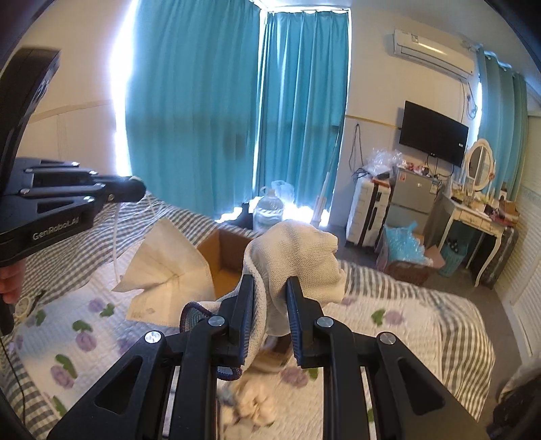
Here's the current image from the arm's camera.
Measured from the camera, the closer of the spot at (137, 224) and the spot at (406, 166) is the spot at (137, 224).
Of the two, the spot at (235, 345) and the spot at (216, 188), the one nearest the camera is the spot at (235, 345).
From the look of it, the spot at (322, 351) is 6.3 centimeters from the camera.
In camera coordinates, the spot at (243, 289) has a depth of 9.9 centimeters.
